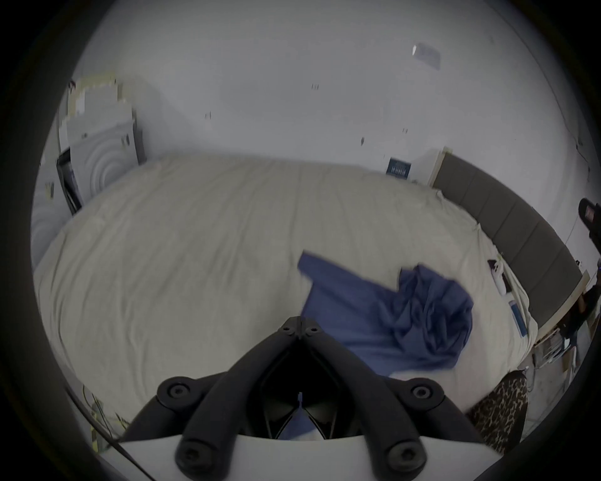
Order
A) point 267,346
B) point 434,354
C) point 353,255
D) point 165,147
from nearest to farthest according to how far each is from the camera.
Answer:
1. point 267,346
2. point 434,354
3. point 353,255
4. point 165,147

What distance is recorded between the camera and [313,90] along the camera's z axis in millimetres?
761

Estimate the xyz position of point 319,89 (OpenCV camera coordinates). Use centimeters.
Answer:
(10.6, -85.2, 75.5)

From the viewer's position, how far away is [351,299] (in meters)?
0.29

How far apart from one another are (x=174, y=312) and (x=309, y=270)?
25.4 cm

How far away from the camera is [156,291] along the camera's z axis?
0.805 ft

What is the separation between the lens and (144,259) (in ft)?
0.94

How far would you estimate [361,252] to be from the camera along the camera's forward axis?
0.40m

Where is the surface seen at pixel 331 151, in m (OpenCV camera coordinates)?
(0.188, -0.552, 0.999)

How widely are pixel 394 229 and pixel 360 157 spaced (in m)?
0.72

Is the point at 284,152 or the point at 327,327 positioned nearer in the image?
the point at 327,327

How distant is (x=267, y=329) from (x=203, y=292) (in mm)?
127

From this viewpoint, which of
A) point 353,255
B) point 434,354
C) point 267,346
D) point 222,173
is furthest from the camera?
point 222,173

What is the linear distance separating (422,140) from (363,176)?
593 millimetres

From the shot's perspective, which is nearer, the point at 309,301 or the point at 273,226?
the point at 309,301

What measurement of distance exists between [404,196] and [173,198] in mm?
937

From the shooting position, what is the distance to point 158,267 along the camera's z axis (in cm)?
28.1

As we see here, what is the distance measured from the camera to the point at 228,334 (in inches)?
8.85

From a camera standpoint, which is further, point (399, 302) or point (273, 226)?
point (273, 226)

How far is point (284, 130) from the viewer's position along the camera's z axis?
917mm

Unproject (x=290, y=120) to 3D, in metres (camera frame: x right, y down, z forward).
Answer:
(-0.063, -0.704, 0.878)

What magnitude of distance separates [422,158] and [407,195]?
21.02 inches

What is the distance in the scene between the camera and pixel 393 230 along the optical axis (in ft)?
1.61
